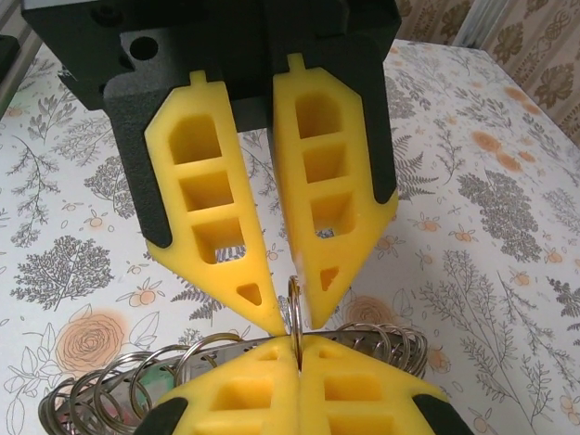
**Question:** Need to know if pixel (93, 202) is further from the camera than pixel (397, 145). (Y/N)
**Answer:** N.

**Question:** distance from camera to pixel (556, 300)?
**Answer:** 32.3 centimeters.

**Question:** What is the depth value of pixel (408, 108)?
**Answer:** 48.7 centimeters.

